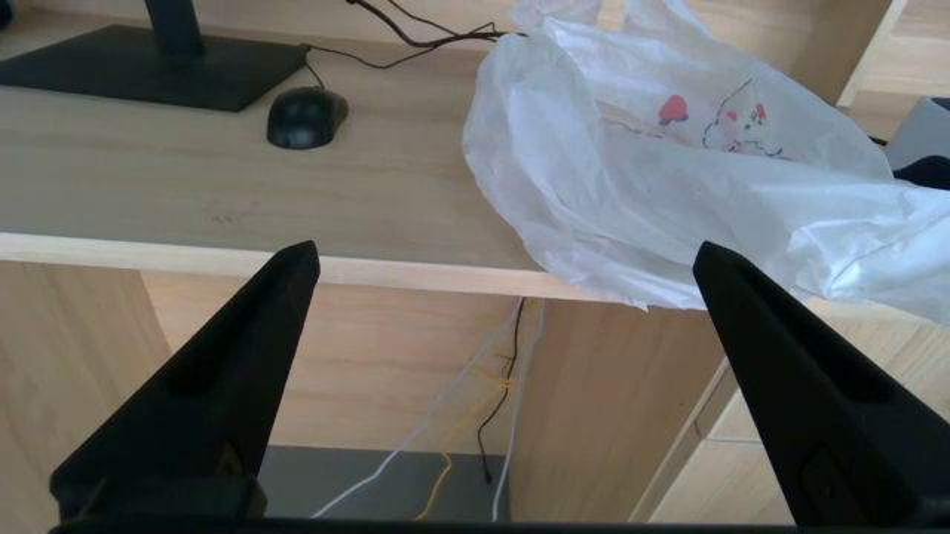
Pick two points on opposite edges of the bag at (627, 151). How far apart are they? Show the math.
Actual span ≈ 24.3 cm
Opposite edges: (463, 143), (887, 165)
Span in pixels = sqrt((887 - 463)^2 + (165 - 143)^2) = 425 px
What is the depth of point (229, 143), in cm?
35.8
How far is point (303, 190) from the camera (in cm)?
31.1
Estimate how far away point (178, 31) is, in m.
0.461
